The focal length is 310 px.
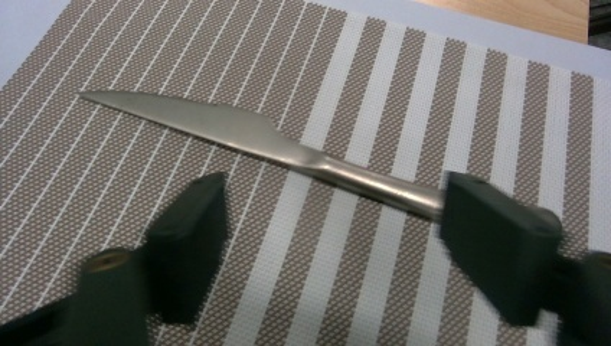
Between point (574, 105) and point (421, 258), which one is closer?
point (421, 258)

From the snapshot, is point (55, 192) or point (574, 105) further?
point (574, 105)

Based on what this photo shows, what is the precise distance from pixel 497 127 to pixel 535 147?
0.02 m

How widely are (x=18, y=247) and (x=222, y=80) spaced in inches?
4.53

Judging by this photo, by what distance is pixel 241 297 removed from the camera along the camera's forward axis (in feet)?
0.41

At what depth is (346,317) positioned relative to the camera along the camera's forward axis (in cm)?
12.5

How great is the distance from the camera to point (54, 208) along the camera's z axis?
5.38 inches

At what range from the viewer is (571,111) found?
0.528ft

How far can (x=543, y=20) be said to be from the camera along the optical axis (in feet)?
0.60

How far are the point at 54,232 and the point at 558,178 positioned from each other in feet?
0.76

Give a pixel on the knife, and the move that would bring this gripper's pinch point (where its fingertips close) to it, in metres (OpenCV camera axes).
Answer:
(274, 144), offset (-0.023, -0.020, 0.035)

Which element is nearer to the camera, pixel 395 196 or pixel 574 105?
pixel 395 196

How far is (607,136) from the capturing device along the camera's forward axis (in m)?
0.16

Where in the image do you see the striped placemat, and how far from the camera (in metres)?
[402, 108], 0.158 metres

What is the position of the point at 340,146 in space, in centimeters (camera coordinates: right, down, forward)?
(1.7, -1.3, 15.0)

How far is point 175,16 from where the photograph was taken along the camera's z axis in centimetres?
17.4

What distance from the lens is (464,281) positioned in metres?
0.13

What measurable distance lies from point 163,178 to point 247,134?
0.140 feet

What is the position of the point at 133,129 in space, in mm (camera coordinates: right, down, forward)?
(-83, -21, 150)
